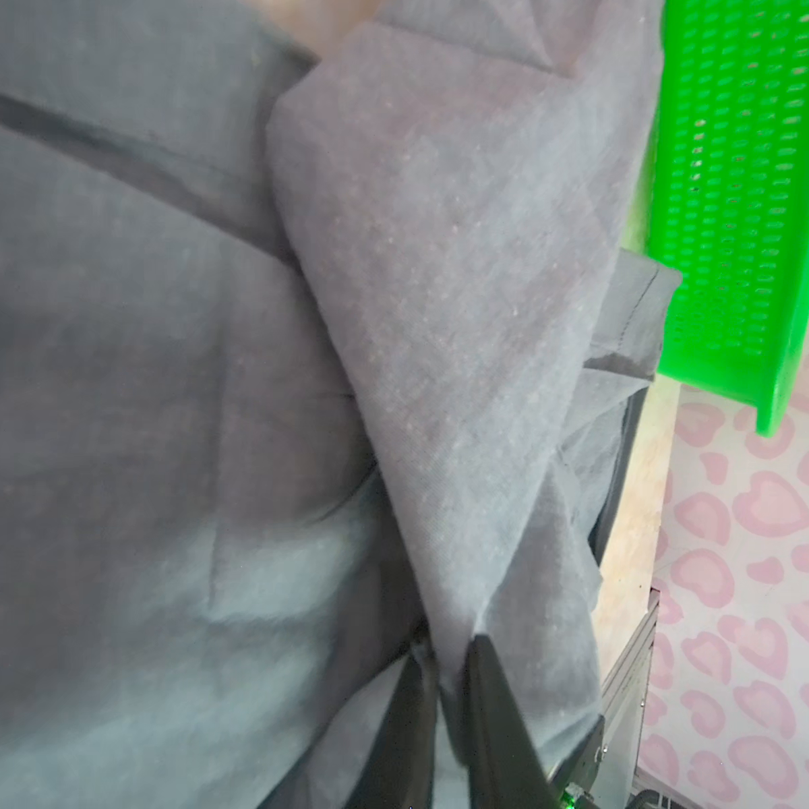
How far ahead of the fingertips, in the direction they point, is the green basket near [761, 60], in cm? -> 23.7 centimetres
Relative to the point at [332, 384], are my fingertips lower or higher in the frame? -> Lower
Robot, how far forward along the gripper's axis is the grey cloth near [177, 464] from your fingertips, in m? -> 0.022 metres
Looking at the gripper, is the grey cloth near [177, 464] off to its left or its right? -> Left
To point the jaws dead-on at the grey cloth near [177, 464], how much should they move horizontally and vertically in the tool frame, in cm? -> Left 5.8 centimetres and up 3.2 centimetres
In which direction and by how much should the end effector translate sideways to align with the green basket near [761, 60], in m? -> Right 0.175 metres
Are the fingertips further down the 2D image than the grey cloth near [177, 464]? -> Yes
